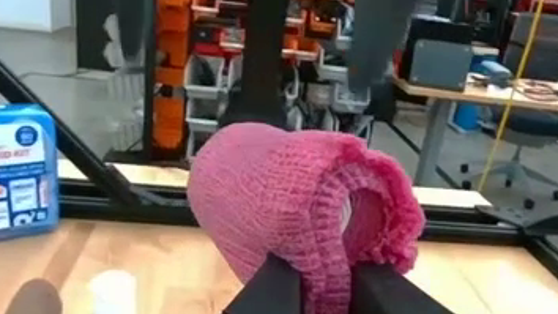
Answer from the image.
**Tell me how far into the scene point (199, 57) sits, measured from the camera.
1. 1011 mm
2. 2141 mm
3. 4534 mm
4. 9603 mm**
2

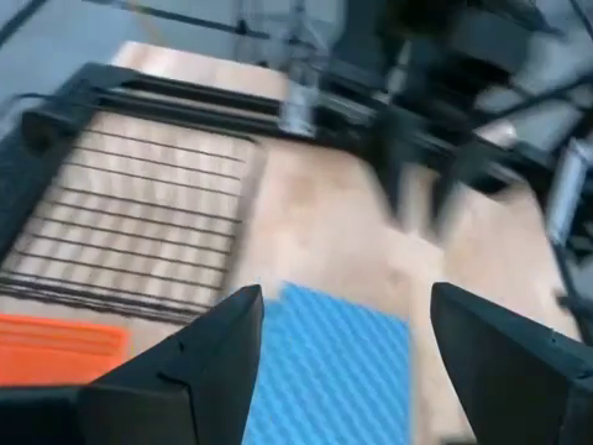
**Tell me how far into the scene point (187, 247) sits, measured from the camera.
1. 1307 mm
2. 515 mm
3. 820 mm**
2

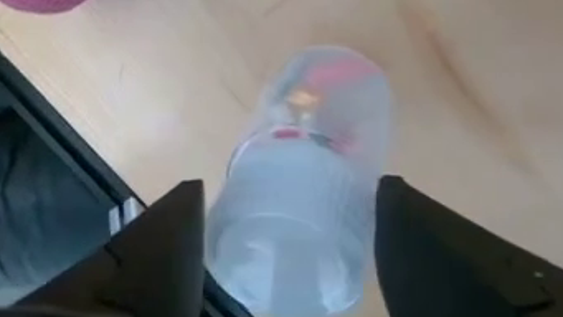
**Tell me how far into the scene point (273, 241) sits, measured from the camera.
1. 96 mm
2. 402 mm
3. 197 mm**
1

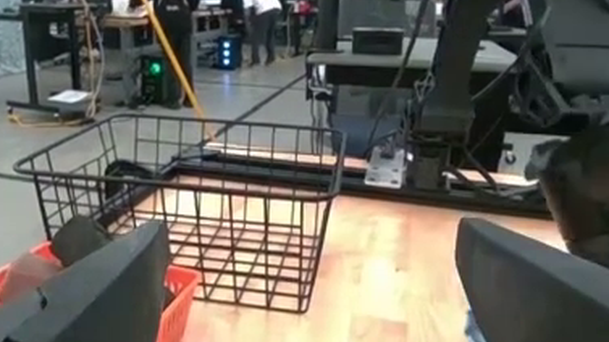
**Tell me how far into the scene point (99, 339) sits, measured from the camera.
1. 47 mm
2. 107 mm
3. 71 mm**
3

